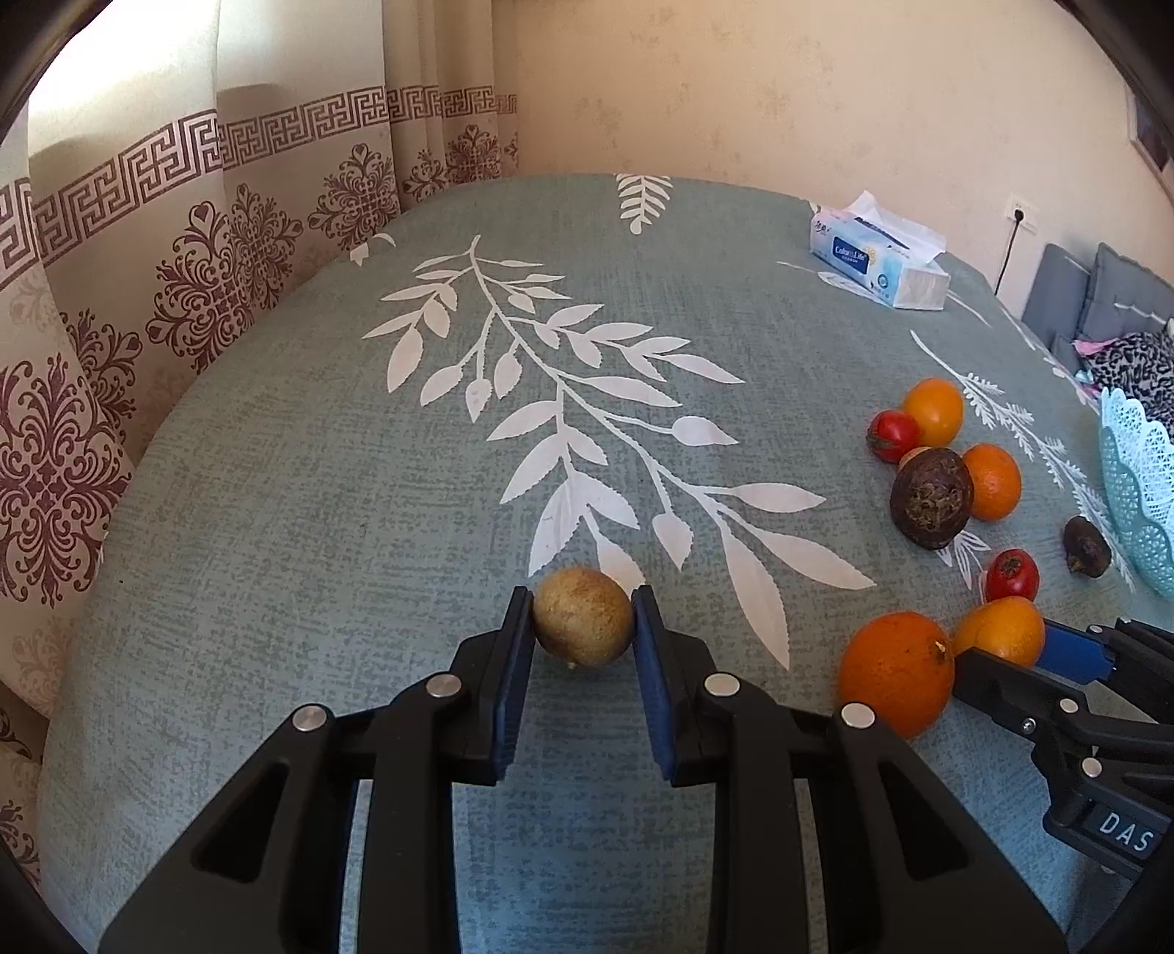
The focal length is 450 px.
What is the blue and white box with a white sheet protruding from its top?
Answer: It is a pack of facial tissues.
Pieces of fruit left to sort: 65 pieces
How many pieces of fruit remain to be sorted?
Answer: There are 65 pieces of fruit left to sort.
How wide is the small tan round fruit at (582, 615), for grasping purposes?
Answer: 1.0 in
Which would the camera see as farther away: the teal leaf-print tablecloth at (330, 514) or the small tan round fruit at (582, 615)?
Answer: the teal leaf-print tablecloth
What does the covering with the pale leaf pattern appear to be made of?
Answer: It appears to be made of woven fabric.
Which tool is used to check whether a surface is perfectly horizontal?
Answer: A spirit level
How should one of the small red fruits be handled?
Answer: It should be gripped gently, as too much pressure could bruise it or split its skin.
